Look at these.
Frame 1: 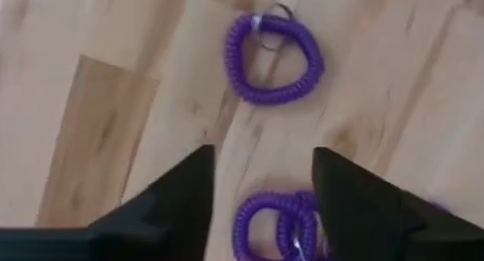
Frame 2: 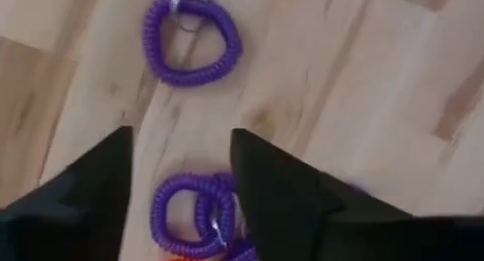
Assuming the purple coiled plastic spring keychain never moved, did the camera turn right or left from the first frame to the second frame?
right

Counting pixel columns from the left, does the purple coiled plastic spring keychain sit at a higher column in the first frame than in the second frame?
yes

